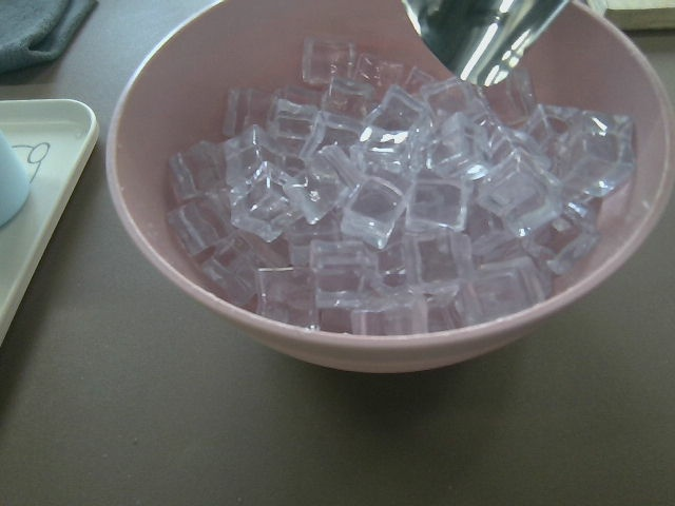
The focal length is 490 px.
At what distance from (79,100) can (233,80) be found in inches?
6.76

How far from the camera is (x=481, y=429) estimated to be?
20.6 centimetres

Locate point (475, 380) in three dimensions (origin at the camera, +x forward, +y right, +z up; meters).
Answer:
(0.218, 0.061, -0.055)

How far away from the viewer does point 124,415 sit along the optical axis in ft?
0.72

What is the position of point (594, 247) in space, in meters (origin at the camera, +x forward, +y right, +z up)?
(0.171, 0.089, 0.003)

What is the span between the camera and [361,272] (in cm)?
18.5

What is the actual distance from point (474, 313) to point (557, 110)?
0.330ft

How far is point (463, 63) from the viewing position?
0.587ft

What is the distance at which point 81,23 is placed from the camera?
0.40 m

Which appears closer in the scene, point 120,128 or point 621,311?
point 120,128

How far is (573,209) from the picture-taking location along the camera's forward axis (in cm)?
18.2

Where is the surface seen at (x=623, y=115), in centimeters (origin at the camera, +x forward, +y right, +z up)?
(18.2, 10.6, 5.2)

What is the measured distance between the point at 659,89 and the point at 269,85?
0.17 m

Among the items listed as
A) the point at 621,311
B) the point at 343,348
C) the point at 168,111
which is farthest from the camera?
the point at 621,311

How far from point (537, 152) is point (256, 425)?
16.4 centimetres

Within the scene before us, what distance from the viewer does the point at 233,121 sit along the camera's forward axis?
9.35 inches

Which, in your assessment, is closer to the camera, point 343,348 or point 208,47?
point 343,348

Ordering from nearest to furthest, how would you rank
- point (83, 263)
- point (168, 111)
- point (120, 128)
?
1. point (120, 128)
2. point (168, 111)
3. point (83, 263)

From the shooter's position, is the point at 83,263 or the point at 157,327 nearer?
the point at 157,327

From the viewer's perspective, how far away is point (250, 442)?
21.0cm

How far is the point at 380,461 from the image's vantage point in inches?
7.96

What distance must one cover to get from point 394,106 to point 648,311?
15.3cm

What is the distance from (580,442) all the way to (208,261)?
0.551 feet
